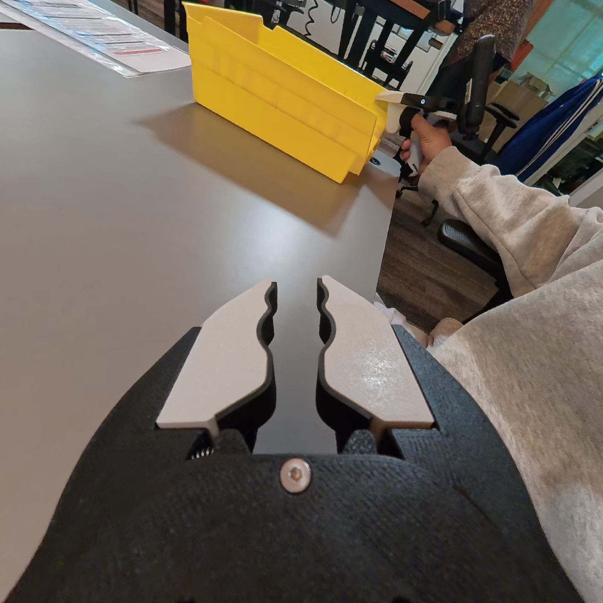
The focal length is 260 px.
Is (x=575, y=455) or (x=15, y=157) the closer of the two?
(x=575, y=455)

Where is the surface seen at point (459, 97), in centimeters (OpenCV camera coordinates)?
(99.9, -129.0, 162.2)

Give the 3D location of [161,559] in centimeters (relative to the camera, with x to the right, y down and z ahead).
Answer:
(-2.2, 4.0, 4.0)

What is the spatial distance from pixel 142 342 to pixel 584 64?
634.3cm

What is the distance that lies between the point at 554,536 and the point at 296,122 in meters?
0.470

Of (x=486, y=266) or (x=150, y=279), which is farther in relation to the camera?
(x=486, y=266)

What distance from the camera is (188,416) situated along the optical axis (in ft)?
0.213

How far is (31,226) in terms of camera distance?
189mm

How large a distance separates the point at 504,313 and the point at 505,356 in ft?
0.143

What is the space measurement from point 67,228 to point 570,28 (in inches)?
245.20

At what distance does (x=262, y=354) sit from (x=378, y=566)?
5.4 centimetres

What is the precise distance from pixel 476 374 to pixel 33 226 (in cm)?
38.0

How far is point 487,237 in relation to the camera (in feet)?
1.358

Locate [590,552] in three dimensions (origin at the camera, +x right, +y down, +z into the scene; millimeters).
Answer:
(159, 138, 142)

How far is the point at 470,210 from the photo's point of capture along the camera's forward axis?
42.0 centimetres

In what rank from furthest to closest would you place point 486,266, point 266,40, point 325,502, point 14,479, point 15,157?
point 266,40, point 486,266, point 15,157, point 14,479, point 325,502

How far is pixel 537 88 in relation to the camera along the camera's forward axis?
3.761 m

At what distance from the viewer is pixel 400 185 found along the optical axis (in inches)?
93.61

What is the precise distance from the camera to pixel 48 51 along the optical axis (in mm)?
341

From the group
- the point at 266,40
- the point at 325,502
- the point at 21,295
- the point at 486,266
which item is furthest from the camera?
the point at 266,40

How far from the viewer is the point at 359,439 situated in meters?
0.059

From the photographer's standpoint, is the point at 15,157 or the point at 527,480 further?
the point at 15,157

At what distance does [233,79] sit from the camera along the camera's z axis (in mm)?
347
